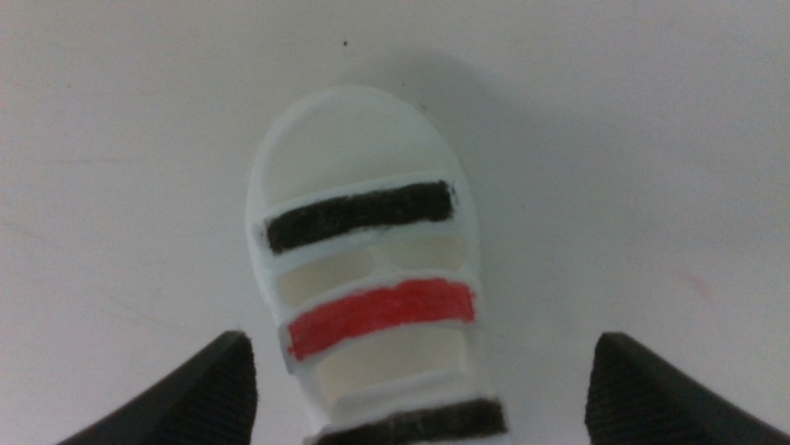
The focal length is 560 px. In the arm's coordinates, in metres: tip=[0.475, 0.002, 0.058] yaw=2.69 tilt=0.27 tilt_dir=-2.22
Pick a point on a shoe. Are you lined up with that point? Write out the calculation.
Shoe: pixel (368, 291)
Spot straight below the gripper: (422, 357)
Gap right in the image ≈ -0.012 m
Gap up in the image ≈ 0.016 m
Image right, in the arm's axes = (cos(yaw), sin(yaw)) = (cos(2.69), sin(2.69)) = (-0.900, 0.436)
Image up, in the arm's axes = (-sin(yaw), cos(yaw)) = (-0.436, -0.900)
Move = gap right * image right + gap up * image up = -0.012 * (-0.900, 0.436) + 0.016 * (-0.436, -0.900) = (0.004, -0.020) m
Goal = tip + move = (0.475, 0.002) + (0.004, -0.020) = (0.479, -0.018) m
Length of the move = sqrt(0.004^2 + (-0.020)^2) = 0.02040 m
Lined up (within 0.02 m)? 0.02040 >= 0.02, so no
